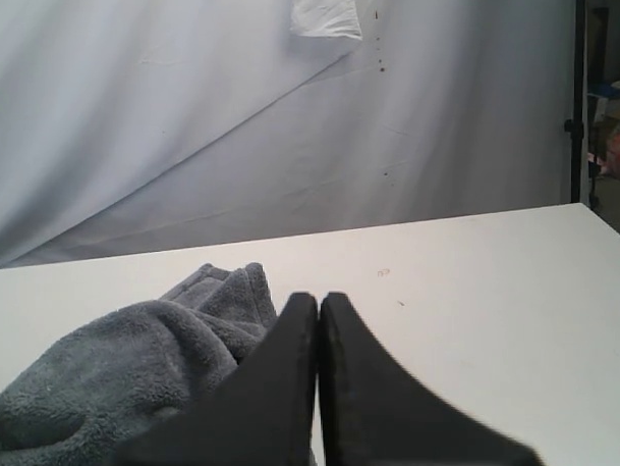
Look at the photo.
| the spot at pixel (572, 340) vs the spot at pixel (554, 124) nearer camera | The spot at pixel (572, 340) |
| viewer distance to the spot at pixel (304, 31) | 41.5 in |
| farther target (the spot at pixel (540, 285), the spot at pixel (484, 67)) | The spot at pixel (484, 67) |
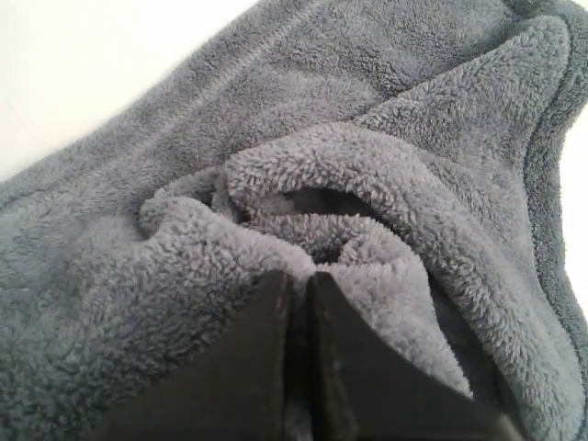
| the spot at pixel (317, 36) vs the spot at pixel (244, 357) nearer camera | The spot at pixel (244, 357) |
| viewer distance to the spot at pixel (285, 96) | 8.7 in |
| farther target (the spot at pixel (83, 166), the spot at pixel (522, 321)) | The spot at pixel (83, 166) |
